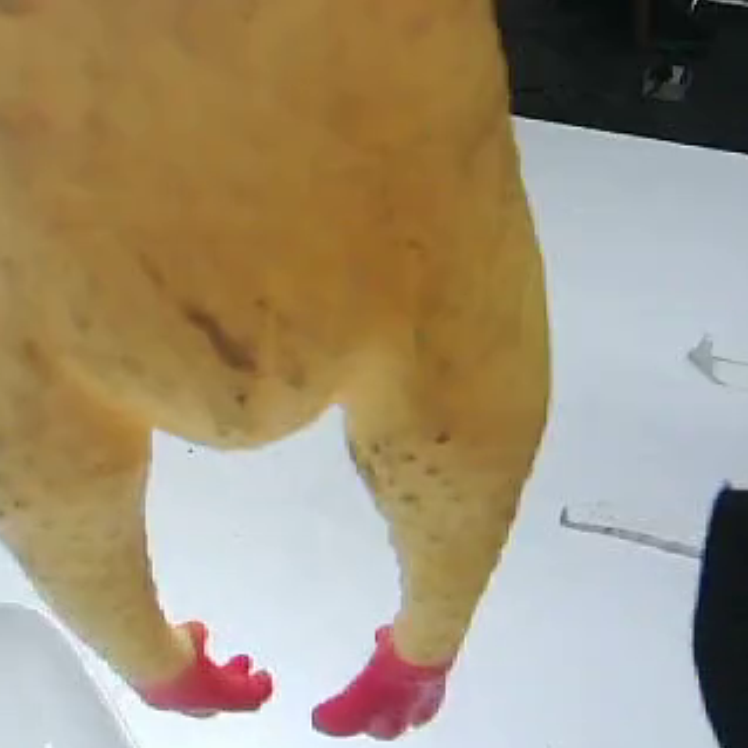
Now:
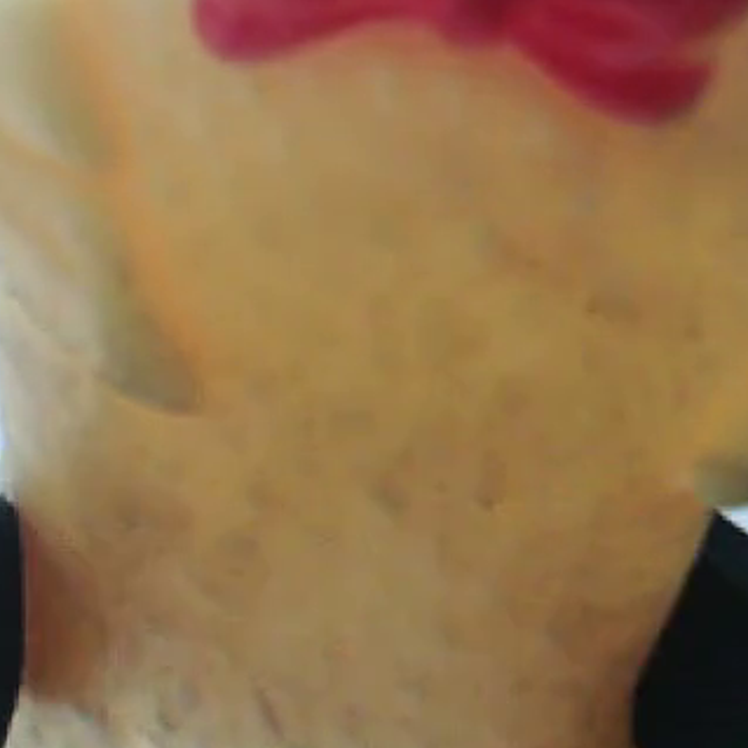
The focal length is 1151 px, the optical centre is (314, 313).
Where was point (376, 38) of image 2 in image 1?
out of view
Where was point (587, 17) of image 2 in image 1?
out of view
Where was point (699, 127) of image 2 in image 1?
out of view
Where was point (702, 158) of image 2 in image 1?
out of view
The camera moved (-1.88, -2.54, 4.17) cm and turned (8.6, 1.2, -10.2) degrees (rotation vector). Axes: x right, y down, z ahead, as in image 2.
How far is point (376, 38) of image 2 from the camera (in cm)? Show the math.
Same point in image 1: out of view, so can't triangulate
Estimated depth ≈ 7.1 cm
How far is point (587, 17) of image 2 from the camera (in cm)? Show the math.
Same point in image 1: out of view, so can't triangulate
Estimated depth ≈ 6.9 cm
